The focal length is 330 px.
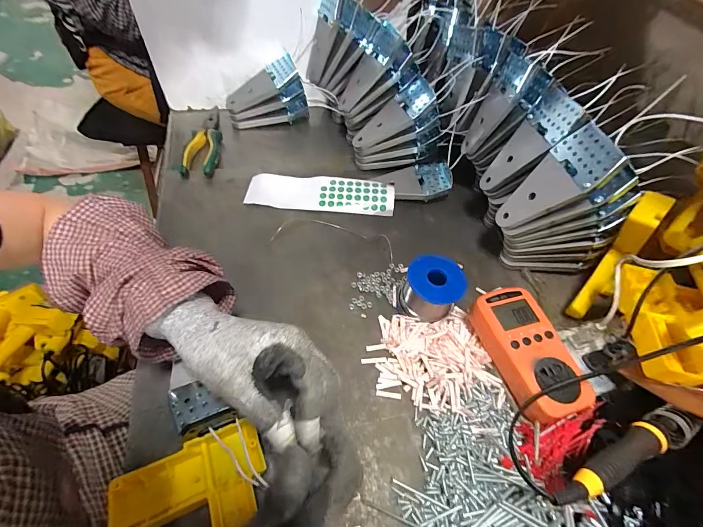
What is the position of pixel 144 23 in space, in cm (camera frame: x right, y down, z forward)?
(-31.8, -36.9, 50.1)

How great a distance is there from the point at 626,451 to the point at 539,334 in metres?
0.108

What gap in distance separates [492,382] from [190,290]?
0.303 metres

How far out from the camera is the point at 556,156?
0.371m

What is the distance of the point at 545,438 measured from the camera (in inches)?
12.06

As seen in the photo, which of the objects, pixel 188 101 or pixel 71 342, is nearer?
pixel 188 101

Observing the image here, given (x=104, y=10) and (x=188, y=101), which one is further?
(x=104, y=10)

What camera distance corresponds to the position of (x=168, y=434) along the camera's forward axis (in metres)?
0.305

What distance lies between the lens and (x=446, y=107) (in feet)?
1.701

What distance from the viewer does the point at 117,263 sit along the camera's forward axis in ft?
0.964

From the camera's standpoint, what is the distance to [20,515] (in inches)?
8.59

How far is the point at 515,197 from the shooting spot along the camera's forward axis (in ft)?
1.330

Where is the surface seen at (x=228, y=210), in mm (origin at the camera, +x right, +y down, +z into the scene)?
(-177, -77, 469)

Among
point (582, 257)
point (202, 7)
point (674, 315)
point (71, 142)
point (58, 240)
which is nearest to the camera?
point (58, 240)

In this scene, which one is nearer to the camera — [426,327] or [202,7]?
[426,327]

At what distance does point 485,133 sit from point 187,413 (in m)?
0.495

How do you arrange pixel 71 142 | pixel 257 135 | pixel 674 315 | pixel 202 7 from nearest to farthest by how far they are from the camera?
pixel 674 315 < pixel 202 7 < pixel 257 135 < pixel 71 142

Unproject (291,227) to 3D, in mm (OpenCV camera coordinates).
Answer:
(-83, -49, 450)

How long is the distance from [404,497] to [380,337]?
0.152 m

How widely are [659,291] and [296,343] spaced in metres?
0.383

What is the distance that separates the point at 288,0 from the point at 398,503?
0.675 m

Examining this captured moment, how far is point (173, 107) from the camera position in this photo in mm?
605

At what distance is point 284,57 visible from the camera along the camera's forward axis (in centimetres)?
56.6
